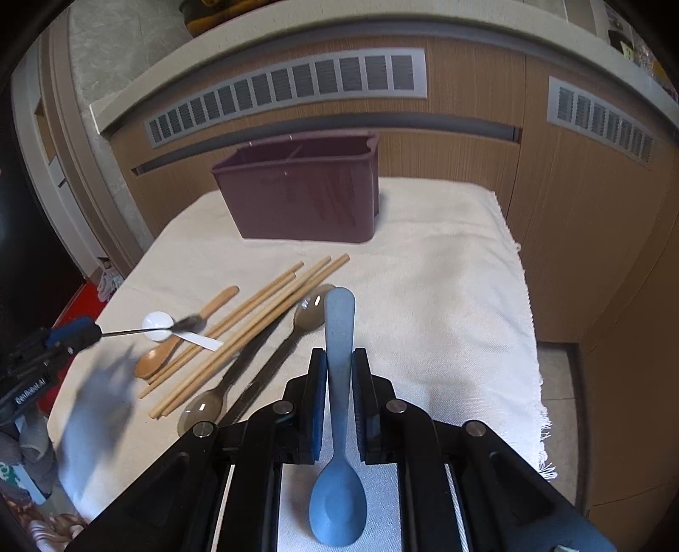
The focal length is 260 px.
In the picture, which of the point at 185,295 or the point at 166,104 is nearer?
the point at 185,295

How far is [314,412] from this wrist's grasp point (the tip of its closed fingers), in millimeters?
54

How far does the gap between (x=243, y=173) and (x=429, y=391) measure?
10.54 inches

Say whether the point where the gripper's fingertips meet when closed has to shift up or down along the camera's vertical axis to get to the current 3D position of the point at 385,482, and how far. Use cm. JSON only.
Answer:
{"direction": "down", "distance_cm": 8.3}

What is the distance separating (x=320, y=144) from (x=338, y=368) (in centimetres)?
26.4

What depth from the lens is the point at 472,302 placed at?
0.663ft

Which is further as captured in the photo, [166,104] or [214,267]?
[166,104]

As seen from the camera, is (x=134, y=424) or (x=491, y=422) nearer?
(x=491, y=422)

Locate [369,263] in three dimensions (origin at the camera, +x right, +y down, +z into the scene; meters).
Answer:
(0.033, -0.025, 0.264)

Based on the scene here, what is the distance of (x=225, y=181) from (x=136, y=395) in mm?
250

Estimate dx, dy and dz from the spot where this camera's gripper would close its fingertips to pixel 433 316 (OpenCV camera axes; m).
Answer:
(0.077, -0.013, 0.074)

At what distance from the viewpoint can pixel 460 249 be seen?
0.248 metres

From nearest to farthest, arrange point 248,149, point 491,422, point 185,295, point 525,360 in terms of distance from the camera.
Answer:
point 491,422
point 525,360
point 185,295
point 248,149

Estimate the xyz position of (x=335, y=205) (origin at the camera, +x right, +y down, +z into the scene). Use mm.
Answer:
(-2, -84, 257)

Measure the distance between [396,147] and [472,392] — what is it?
35.5 cm

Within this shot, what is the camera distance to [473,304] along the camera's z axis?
20.1 centimetres

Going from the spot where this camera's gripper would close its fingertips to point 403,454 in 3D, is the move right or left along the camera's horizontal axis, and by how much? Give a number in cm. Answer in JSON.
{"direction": "right", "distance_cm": 1.7}

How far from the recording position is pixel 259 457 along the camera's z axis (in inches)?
2.17

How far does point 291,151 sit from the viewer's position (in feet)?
0.954

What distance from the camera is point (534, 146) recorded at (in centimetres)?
27.2

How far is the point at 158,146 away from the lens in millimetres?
435

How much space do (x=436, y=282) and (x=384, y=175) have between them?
247 millimetres

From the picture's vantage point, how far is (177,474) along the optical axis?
4.7cm

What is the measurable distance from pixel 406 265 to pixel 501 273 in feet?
0.322

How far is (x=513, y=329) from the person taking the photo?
0.587 feet

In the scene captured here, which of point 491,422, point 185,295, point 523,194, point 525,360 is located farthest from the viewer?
point 523,194

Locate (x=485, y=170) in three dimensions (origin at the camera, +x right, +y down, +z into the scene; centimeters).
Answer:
(23.4, -18.6, 33.5)
